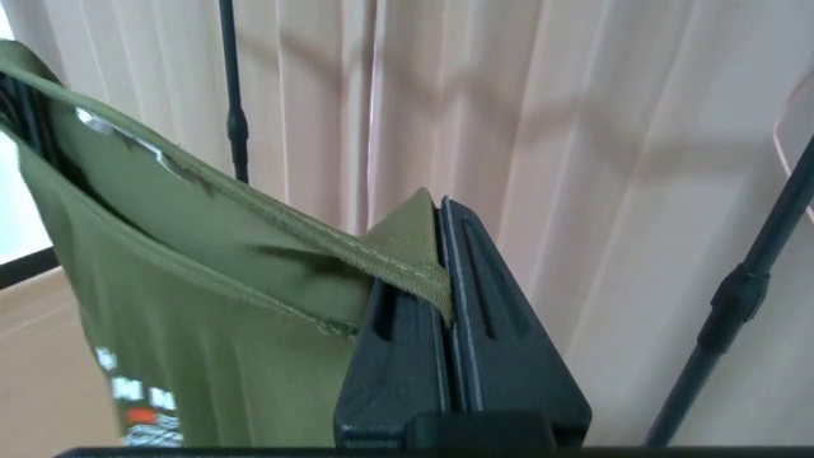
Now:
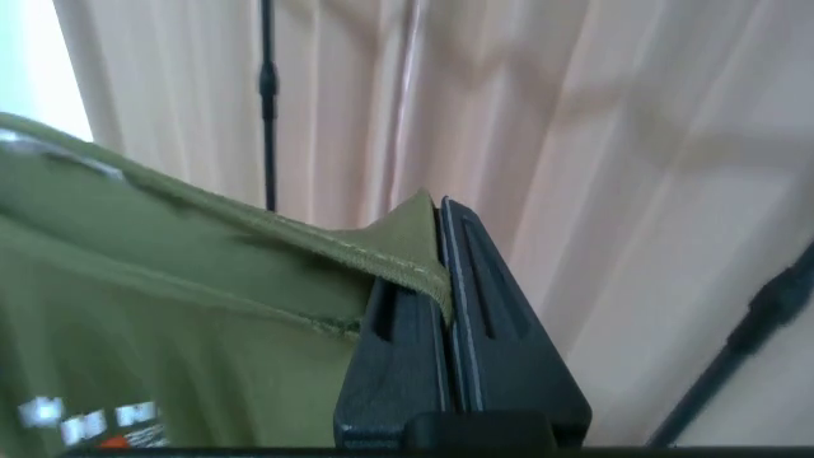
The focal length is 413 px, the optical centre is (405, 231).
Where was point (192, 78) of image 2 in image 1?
[165, 127]
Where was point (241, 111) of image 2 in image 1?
[214, 156]
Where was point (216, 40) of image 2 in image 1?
[186, 89]
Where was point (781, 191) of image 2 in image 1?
[737, 190]
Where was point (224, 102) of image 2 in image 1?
[198, 148]
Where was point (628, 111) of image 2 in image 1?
[585, 126]
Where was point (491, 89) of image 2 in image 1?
[454, 116]
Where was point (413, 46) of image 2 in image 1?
[376, 81]
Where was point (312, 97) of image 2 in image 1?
[283, 137]
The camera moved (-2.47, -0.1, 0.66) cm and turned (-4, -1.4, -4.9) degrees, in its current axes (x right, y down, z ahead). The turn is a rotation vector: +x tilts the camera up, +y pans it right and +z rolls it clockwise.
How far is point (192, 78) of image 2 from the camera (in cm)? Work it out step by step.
In image 1: (165, 127)
Lens distortion: small
Without the rotation = (165, 127) rotated by (4, 1.4, 4.9) degrees = (184, 77)
Parallax in x = 184 − 192 = -8 px, too small to triangulate
Estimated depth ≈ 106.4 cm
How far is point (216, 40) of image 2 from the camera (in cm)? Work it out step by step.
In image 1: (186, 89)
Lens distortion: small
Without the rotation = (186, 89) rotated by (4, 1.4, 4.9) degrees = (207, 40)
Parallax in x = 207 − 216 = -9 px, too small to triangulate
Estimated depth ≈ 97.3 cm
